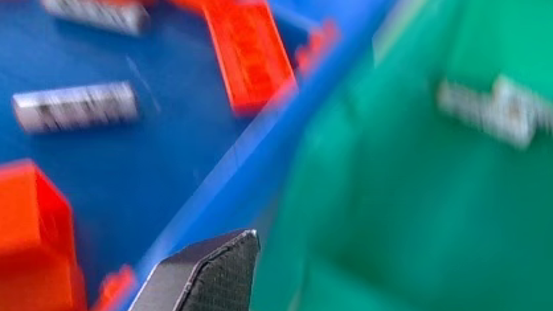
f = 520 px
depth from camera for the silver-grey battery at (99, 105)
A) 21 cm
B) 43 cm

A

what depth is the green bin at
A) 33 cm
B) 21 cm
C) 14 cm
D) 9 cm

B

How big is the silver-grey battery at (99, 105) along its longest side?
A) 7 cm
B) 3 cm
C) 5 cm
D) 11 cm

C

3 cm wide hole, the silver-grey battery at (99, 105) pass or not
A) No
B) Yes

B

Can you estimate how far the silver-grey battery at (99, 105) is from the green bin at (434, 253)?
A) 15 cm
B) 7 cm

A

